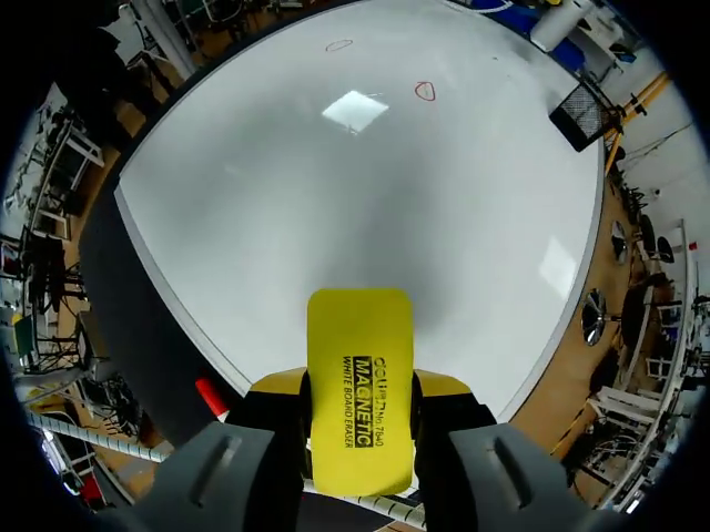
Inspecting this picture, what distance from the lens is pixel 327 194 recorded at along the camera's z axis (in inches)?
7.11

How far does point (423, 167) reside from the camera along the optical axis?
184 millimetres

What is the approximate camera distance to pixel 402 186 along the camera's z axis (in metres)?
0.181

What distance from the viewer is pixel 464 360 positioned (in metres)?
0.164

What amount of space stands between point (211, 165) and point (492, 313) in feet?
0.979

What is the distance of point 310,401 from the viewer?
0.084m

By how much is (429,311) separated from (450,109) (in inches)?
8.33

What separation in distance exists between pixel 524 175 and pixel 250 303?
0.941 feet

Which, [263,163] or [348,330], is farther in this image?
[263,163]

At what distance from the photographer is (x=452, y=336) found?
16.7 cm

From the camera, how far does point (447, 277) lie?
0.172 m

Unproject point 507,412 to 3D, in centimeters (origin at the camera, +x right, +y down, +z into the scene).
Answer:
(13.8, 13.3, 15.7)

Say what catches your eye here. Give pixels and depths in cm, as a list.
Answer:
- eraser [359, 376]: 8.9 cm

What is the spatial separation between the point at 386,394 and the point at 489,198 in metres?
0.183

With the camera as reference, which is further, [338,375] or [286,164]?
[286,164]

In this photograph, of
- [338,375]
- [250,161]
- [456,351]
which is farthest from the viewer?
[250,161]

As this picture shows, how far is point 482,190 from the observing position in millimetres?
182

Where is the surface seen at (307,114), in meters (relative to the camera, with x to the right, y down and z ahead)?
(-0.053, -0.157, 0.192)
